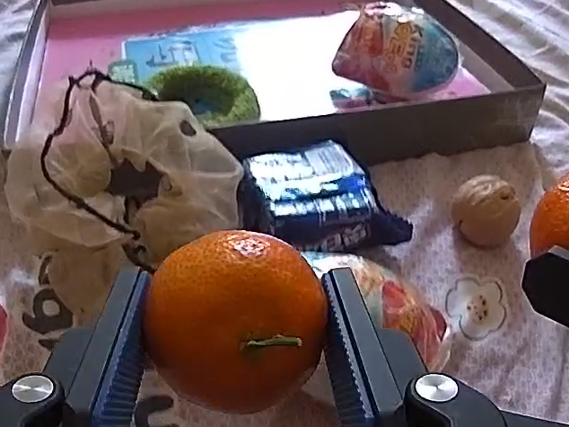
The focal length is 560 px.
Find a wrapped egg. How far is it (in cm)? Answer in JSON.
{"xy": [392, 57], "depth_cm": 30.5}
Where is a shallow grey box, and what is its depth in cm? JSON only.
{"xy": [429, 119], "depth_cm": 27.9}
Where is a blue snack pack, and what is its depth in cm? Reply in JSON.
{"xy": [319, 192], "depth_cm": 22.7}
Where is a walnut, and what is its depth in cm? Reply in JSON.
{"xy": [486, 209], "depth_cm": 22.6}
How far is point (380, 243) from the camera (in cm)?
23.0
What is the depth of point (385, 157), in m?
0.284
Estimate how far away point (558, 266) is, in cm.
11.7
